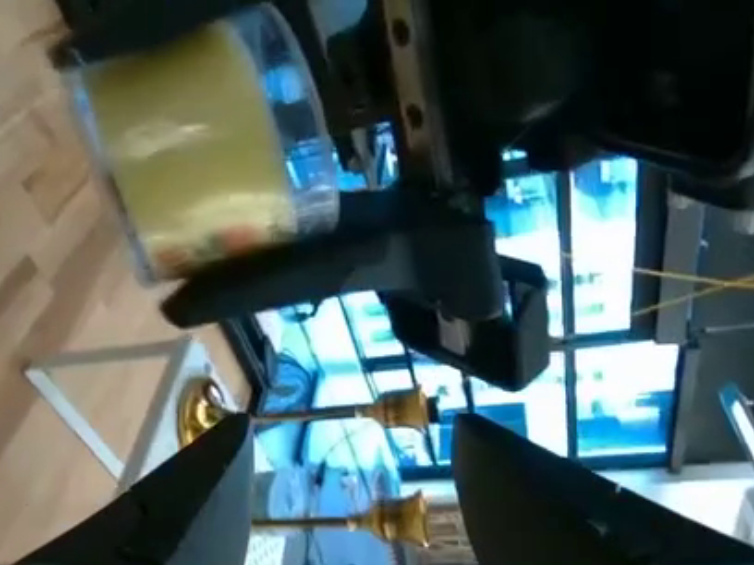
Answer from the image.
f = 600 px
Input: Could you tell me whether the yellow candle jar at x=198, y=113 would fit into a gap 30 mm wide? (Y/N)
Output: N.
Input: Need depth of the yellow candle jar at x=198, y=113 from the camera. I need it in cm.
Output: 11.2 cm.
